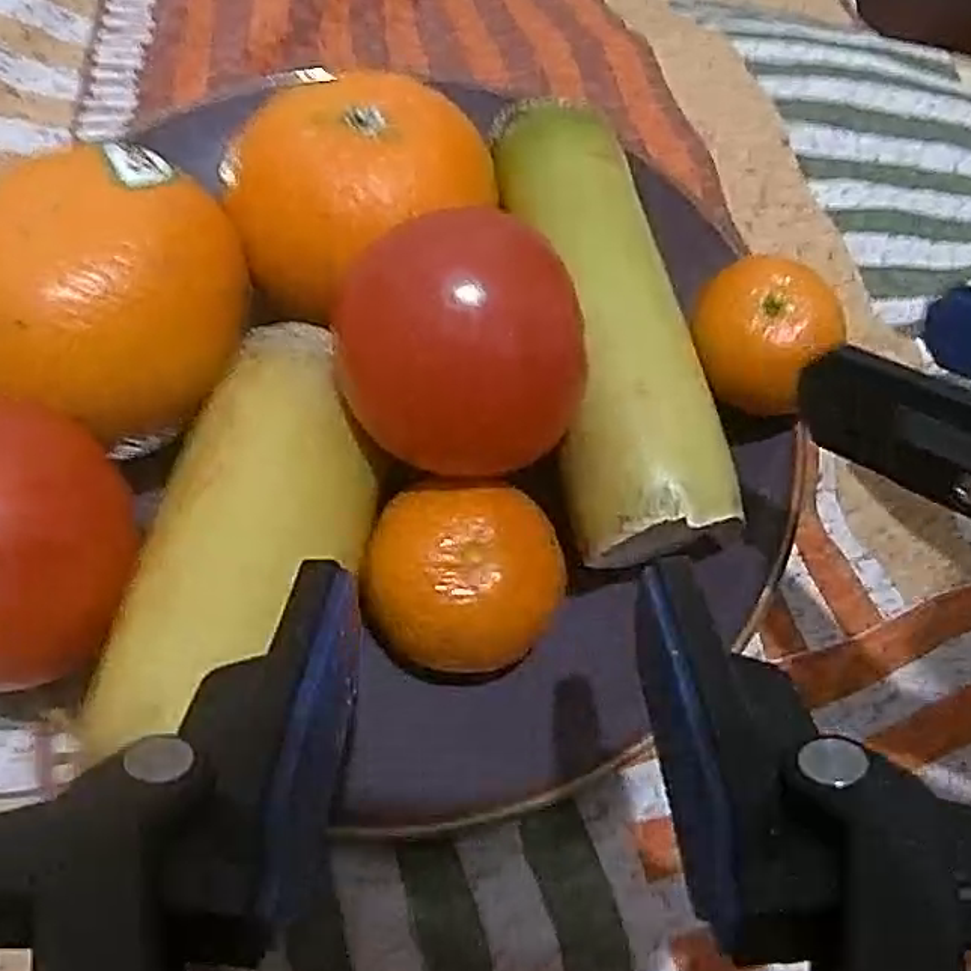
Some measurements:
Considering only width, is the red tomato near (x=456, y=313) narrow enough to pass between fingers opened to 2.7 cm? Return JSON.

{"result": false}

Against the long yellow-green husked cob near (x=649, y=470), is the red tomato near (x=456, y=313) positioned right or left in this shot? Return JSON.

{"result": "left"}

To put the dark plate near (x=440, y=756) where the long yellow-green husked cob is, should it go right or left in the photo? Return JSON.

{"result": "right"}

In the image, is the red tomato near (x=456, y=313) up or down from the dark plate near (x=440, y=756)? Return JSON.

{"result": "up"}

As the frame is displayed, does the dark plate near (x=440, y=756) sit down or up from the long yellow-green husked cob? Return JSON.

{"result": "down"}

